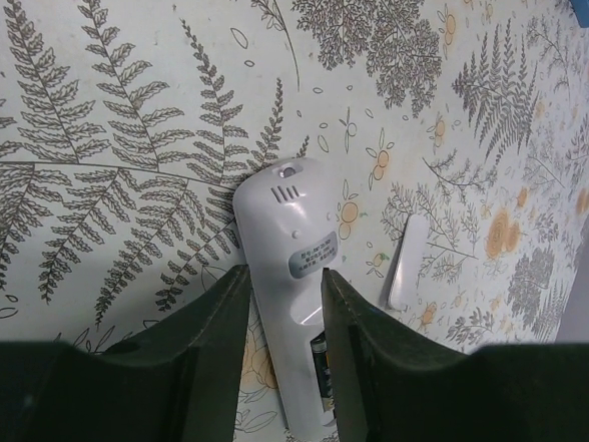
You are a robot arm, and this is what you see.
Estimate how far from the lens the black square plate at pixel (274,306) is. I don't see a black square plate.
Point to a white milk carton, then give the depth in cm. The camera can't see the white milk carton from here.
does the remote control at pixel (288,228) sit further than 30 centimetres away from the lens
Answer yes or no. no
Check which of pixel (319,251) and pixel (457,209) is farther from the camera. pixel (457,209)
